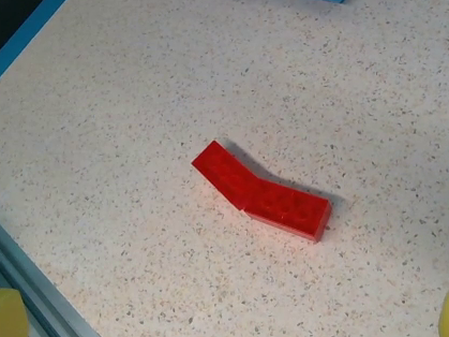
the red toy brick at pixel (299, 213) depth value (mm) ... 335
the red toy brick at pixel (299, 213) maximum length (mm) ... 62
